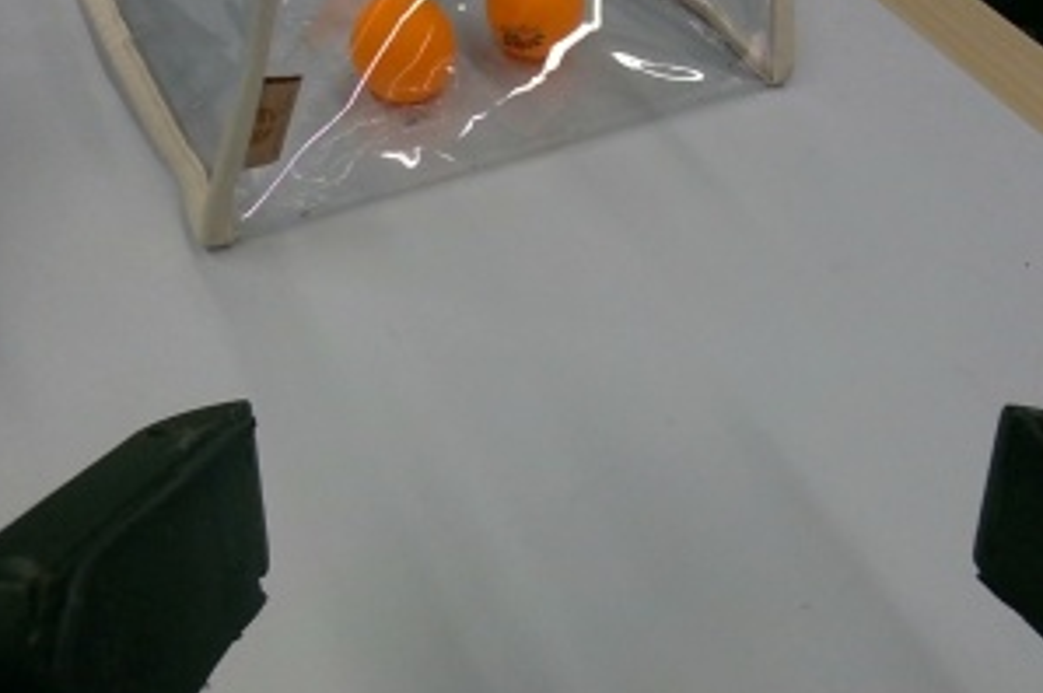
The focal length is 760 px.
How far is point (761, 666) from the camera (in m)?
0.199
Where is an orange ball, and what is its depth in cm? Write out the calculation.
Location: (404, 54)
Endpoints: (359, 25), (453, 72)
Size in pixels = √((453 - 359)² + (72 - 25)²) = 105 px
Actual size ≈ 3.8 cm
Distance = focal length · actual size / size in pixels = 760 · 3.8 / 105 = 27.5 cm
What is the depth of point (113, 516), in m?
0.063
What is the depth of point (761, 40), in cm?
33.3
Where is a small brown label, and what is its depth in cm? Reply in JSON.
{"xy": [281, 85], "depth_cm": 22.4}
